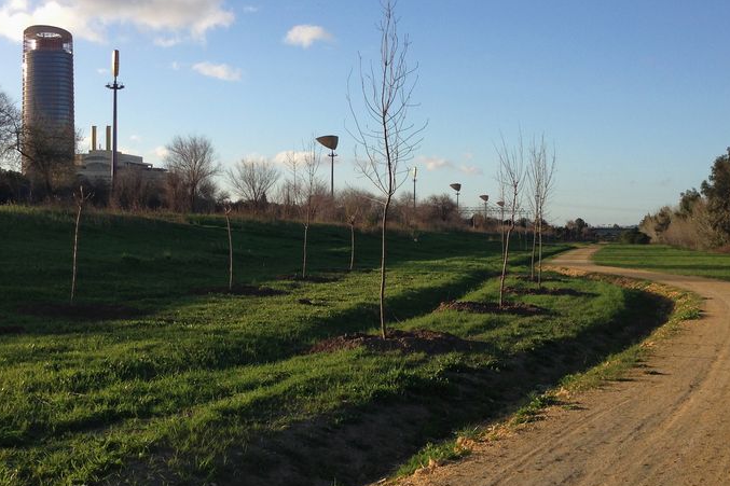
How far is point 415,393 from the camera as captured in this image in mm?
9397

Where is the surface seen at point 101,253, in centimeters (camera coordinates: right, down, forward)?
(-914, 37, 2500)

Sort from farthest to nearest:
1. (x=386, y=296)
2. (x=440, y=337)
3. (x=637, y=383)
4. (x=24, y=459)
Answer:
(x=386, y=296) → (x=440, y=337) → (x=637, y=383) → (x=24, y=459)

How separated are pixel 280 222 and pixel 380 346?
3920 cm

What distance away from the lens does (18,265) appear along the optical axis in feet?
65.7

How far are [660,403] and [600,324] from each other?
8.04m

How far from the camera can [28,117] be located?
181 ft

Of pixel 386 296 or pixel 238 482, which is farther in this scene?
pixel 386 296

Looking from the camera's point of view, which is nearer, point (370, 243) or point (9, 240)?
point (9, 240)

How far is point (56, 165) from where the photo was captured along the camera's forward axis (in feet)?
173

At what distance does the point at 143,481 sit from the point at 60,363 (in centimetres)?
455

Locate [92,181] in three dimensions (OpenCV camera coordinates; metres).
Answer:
(-29.01, -6.53, 76.13)

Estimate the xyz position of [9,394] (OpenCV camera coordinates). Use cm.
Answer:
(-394, 168, 800)

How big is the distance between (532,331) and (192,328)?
6.58m

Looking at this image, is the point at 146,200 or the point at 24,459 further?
the point at 146,200

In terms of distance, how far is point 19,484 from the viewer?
5570 mm

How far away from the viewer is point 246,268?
27252mm

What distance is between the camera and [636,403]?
28.9 ft

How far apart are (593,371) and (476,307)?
633 centimetres

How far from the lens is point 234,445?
22.4ft

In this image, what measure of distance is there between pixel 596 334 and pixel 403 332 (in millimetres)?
4985

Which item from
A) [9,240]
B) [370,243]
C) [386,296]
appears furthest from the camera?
[370,243]

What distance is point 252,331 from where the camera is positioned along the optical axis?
12921 millimetres
